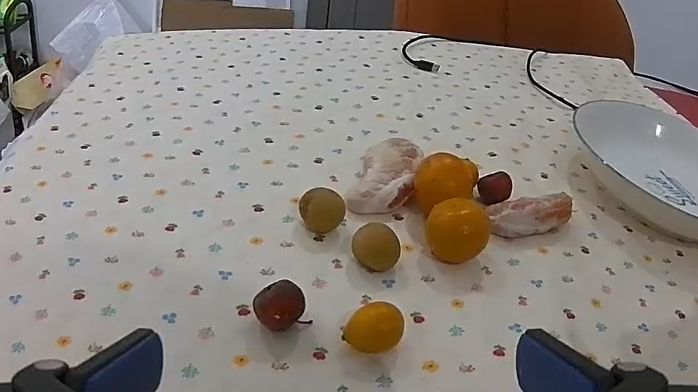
Putting the small red fruit @ (494,186) and the dark red stemmed fruit @ (279,304) in a lunchbox without changing their sideways order in the image, on which side does the dark red stemmed fruit @ (279,304) end up: right or left?
[1] left
[2] right
1
Suppose the frame gets spun around a half turn. Would the small red fruit @ (494,186) then be to the right or left of the dark red stemmed fruit @ (279,304)?
[1] right
[2] left
2
Sorting the small red fruit @ (494,186) and the dark red stemmed fruit @ (279,304) by pixel row counted from the top, largest first, which ends up first in the list: the small red fruit @ (494,186) or the dark red stemmed fruit @ (279,304)?
[1] the small red fruit
[2] the dark red stemmed fruit
2
At a constant speed, which of the small red fruit @ (494,186) or the dark red stemmed fruit @ (279,304) would the camera reach sooner if heading straight for it?
[1] the small red fruit
[2] the dark red stemmed fruit
2
Were the photo printed and hung upside down on a wall, which of the small red fruit @ (494,186) or the dark red stemmed fruit @ (279,304) would be seen nearer the floor?
[1] the dark red stemmed fruit
[2] the small red fruit
2
